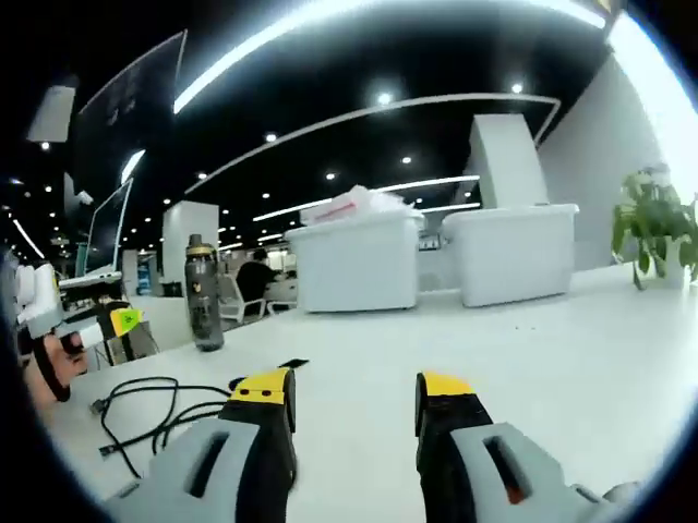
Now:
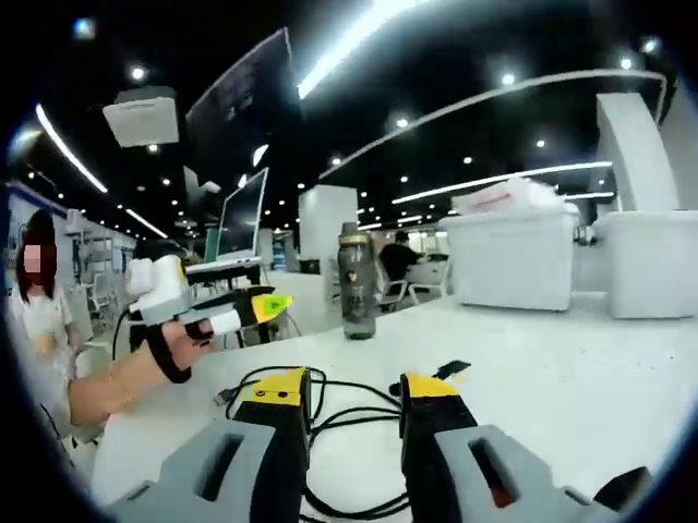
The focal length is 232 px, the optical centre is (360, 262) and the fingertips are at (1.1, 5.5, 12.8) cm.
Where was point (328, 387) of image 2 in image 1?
[179, 391]
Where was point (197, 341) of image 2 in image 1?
[71, 356]
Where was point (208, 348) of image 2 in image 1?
[81, 364]
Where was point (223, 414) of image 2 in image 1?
[98, 423]
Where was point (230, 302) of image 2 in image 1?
[94, 315]
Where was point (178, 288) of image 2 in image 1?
[53, 298]
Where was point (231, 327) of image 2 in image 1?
[96, 340]
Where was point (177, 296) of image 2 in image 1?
[53, 308]
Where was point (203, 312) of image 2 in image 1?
[73, 325]
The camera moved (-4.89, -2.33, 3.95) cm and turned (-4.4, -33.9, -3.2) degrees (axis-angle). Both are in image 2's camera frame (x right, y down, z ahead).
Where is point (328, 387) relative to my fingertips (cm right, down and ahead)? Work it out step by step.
Match in image 1: (179, 391)
Lens distortion: too large to triangulate
Depth by eye ≈ 27.5 cm
Right of the camera ≈ -4.4 cm
Down from the camera ≈ 16.8 cm
Offset = (right, down, depth) - fingertips = (-4.4, 16.8, 27.5) - (1.1, 5.5, 12.8) = (-5.5, 11.3, 14.7) cm
Between the fingers? no
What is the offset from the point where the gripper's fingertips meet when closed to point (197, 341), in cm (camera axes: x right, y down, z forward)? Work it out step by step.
Match in image 1: (71, 356)
Lens distortion: too large to triangulate
Depth by eye ≈ 19.8 cm
Right of the camera ≈ -18.0 cm
Down from the camera ≈ 8.8 cm
Offset = (right, down, depth) - fingertips = (-18.0, 8.8, 19.8) - (1.1, 5.5, 12.8) = (-19.1, 3.3, 7.0) cm
Between the fingers? no
